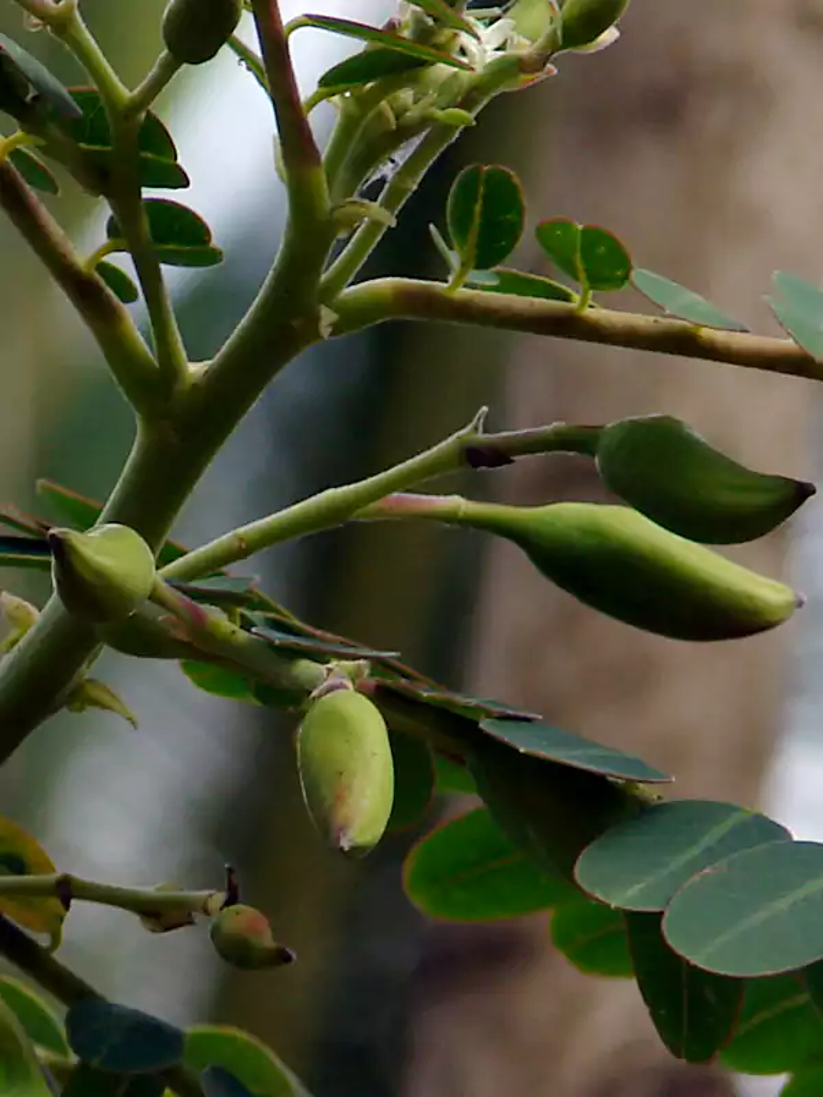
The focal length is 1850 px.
Guess how far the green stem at 379,487 is from the lens. Answer in a sentence.
The depth of the green stem at 379,487 is 231 millimetres.
What depth would a depth sensor at the camera report for the small unripe fruit at 346,771? Answer in a sentence.
The distance between the lens and the small unripe fruit at 346,771 is 204 millimetres.
What's the depth to the surface at 450,305? Answer in a sentence.
The surface at 450,305 has a depth from the camera of 221 millimetres.
How much distance lies between the small unripe fruit at 346,771 and the green stem at 379,487, point to point? Answer in a sentence.
The real-world distance between the small unripe fruit at 346,771 and the green stem at 379,487 is approximately 42 millimetres.
Give me the depth of the dark green leaf at 668,852. Answer in a sentence.
The image puts the dark green leaf at 668,852 at a depth of 215 millimetres.
The dark green leaf at 668,852 from the green seed pod at 639,569, distance? Answer in a sentence.
In the real scene, the dark green leaf at 668,852 and the green seed pod at 639,569 are separated by 33 millimetres, point to point.
Guess how far the green seed pod at 639,569 is from the lens. Answer in a sentence.
The green seed pod at 639,569 has a depth from the camera of 219 millimetres.
